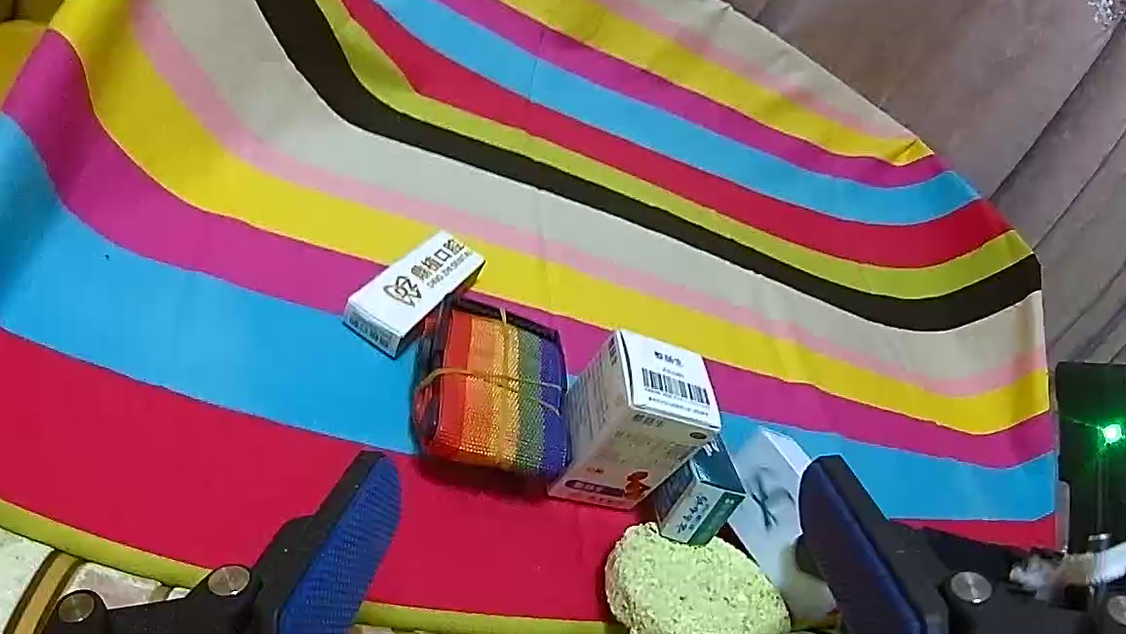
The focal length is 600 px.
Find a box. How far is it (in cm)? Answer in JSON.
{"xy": [643, 406], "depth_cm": 20.1}
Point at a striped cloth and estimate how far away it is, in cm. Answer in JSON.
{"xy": [318, 59], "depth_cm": 34.1}
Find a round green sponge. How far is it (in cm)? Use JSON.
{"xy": [697, 609], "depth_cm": 19.4}
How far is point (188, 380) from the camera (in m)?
0.187
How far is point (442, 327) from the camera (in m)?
0.236
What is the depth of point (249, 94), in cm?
28.9
